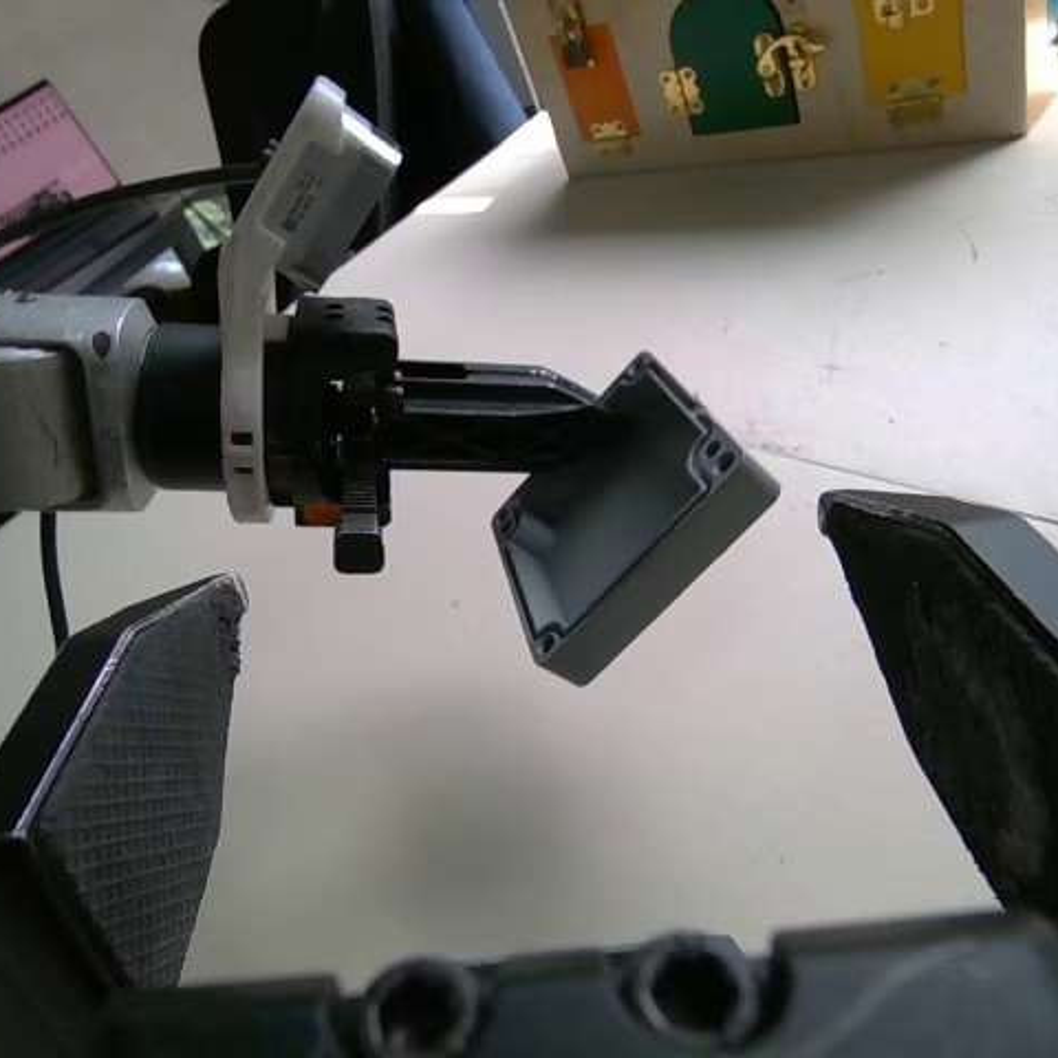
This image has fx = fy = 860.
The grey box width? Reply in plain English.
Probably around 6.7 centimeters.
